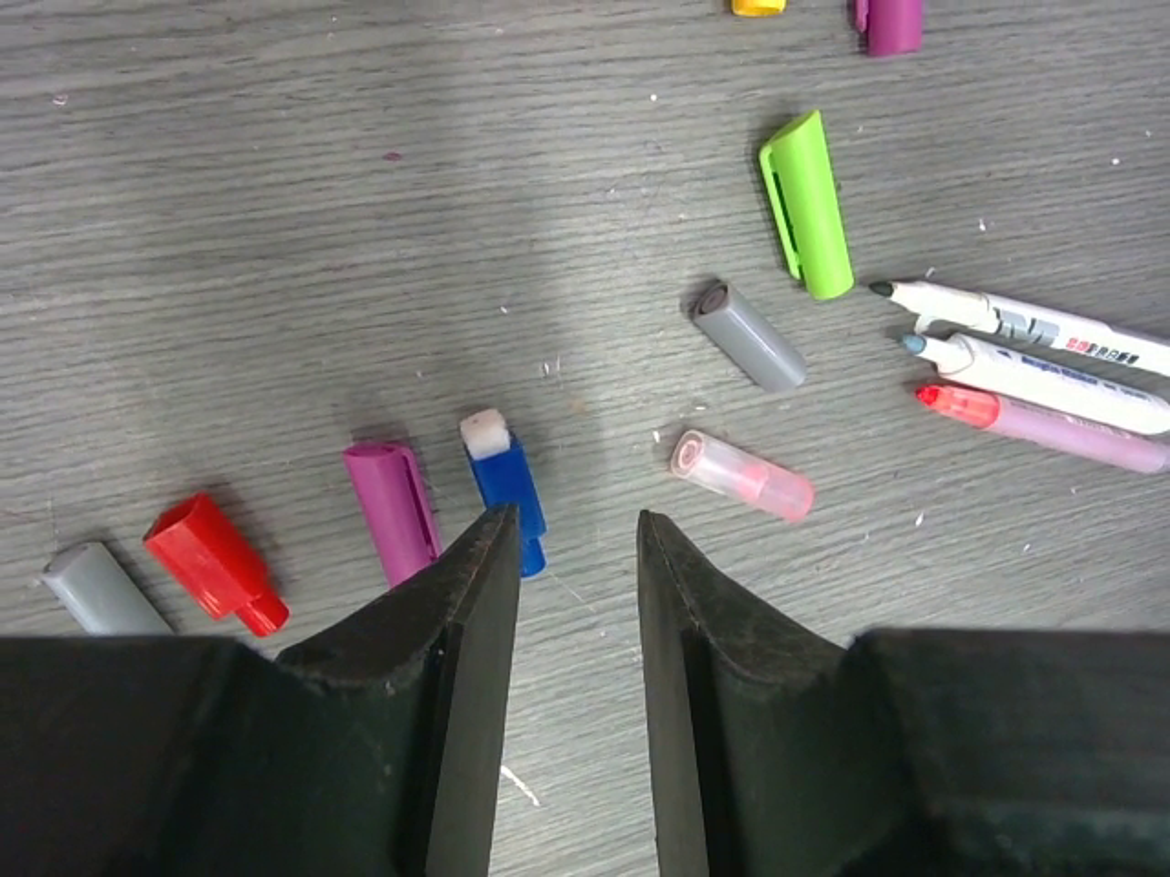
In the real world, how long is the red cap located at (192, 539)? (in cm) From one end to the other, the red cap located at (192, 539) is roughly 3.4 cm.
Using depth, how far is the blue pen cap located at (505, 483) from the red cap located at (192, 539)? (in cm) A straight line from the blue pen cap located at (505, 483) to the red cap located at (192, 539) would be 6.5 cm long.
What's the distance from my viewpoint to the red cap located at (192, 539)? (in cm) The red cap located at (192, 539) lies at roughly 14.5 cm from the camera.
